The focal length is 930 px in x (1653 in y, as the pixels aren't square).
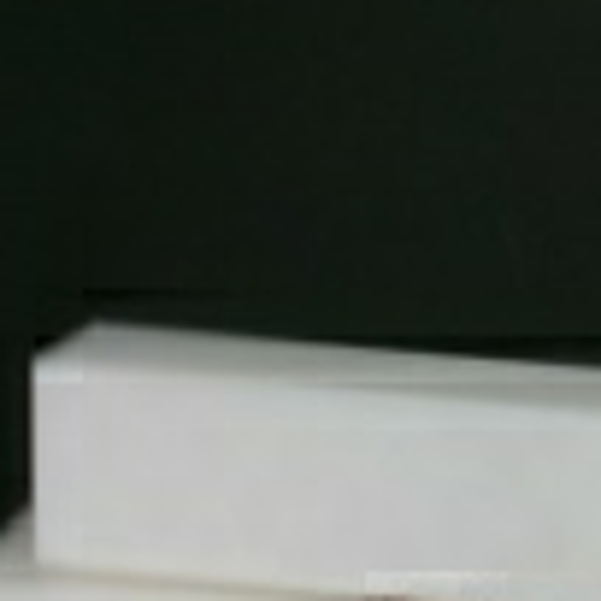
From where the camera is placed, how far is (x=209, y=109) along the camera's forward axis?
18.6 cm

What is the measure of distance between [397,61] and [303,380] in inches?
1.66

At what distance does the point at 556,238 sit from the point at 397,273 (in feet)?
0.10

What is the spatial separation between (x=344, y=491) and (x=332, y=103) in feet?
0.16

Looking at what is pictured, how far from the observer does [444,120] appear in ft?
0.59

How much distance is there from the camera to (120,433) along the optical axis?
0.529 feet

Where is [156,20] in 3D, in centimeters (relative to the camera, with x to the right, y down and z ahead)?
(-2.7, -3.0, 18.7)

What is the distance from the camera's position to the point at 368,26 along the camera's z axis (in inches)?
7.13

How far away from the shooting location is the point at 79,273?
19.2cm

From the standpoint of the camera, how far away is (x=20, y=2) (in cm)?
19.0

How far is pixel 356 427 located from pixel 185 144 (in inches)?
2.09

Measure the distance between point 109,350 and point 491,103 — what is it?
0.08 metres

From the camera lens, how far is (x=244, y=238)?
0.19m

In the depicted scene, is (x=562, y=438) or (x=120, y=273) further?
(x=120, y=273)

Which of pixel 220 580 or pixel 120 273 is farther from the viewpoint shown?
pixel 120 273

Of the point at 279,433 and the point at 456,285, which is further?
the point at 456,285

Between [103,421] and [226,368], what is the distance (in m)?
0.02

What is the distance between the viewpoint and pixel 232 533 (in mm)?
160

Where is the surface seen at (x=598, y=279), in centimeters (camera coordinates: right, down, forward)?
(5.8, -0.2, 17.8)

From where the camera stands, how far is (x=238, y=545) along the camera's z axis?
0.525 feet

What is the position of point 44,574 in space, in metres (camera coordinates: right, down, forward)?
(-0.043, 0.026, 0.166)
